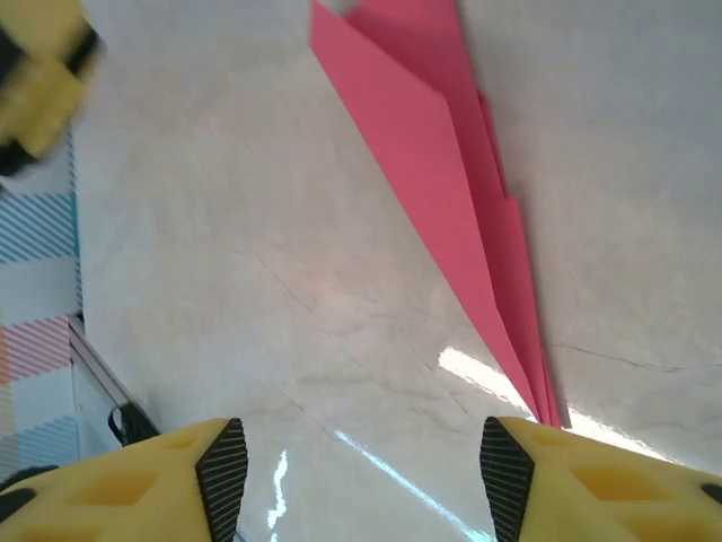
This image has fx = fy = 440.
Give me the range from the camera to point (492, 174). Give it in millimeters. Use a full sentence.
Measured from the camera, point (492, 174) is 170 mm away.
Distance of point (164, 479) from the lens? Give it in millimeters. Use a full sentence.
From the viewpoint of this photo, point (164, 479) is 65 mm away.
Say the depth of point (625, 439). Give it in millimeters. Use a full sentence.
The camera's distance to point (625, 439) comes out to 153 mm.
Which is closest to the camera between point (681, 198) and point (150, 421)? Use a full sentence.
Of the two, point (681, 198) and point (150, 421), the one nearest the camera is point (681, 198).
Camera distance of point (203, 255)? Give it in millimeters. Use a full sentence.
The estimated depth of point (203, 255) from the camera is 335 mm.
